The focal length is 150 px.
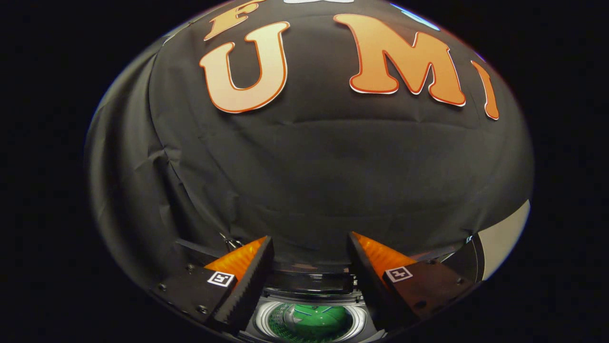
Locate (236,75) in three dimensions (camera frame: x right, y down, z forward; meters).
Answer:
(-0.199, -0.311, 0.294)

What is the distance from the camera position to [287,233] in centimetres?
61.9

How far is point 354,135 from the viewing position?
36.0 centimetres

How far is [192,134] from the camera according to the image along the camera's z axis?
42.5cm

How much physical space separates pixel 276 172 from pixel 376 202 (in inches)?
13.26

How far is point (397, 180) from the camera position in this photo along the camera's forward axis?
40.3 centimetres

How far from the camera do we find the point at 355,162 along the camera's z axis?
40.0 centimetres

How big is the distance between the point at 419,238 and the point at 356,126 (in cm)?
63.9

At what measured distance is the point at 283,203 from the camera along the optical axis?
534 millimetres

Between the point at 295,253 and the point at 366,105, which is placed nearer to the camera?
the point at 366,105

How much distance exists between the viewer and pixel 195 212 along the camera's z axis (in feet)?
1.651

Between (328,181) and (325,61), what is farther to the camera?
(328,181)

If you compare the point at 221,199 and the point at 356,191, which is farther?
the point at 221,199

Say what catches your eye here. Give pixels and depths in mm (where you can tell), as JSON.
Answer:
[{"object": "washing machine", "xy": [309, 297]}, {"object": "black booth wall", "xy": [323, 166], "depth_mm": 427}]

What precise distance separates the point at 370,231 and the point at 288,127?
1.681ft

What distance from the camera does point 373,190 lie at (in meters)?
0.436

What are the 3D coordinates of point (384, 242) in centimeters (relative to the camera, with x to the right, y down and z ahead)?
(32.9, 34.0, 54.7)

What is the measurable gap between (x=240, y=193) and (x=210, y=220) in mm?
223
